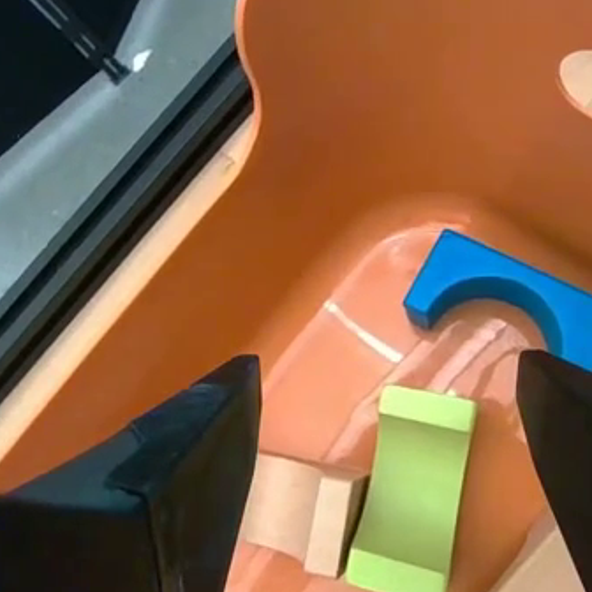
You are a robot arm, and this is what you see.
Sliding the light green block located at (x=397, y=566) over to the orange bin located at (x=421, y=131) would move it in the image in this vertical direction: up.
For horizontal centring in the image, the orange bin located at (x=421, y=131) has to move to the left.
Horizontal centring requires the light green block located at (x=397, y=566) to move toward the left.
